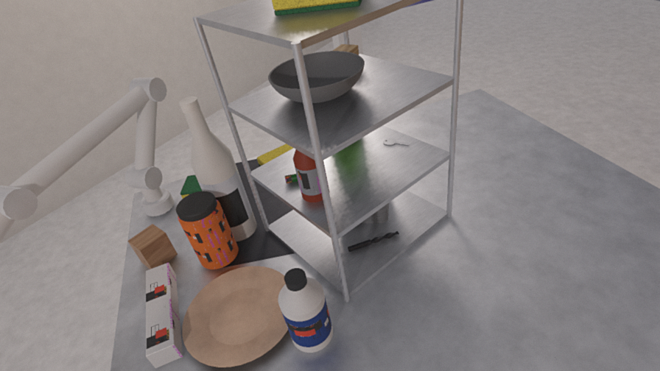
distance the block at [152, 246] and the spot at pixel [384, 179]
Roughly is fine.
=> 46 cm
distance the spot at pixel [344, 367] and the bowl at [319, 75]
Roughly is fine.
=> 46 cm
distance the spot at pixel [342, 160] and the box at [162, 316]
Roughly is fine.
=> 40 cm
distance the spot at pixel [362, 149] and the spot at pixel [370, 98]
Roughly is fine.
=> 16 cm
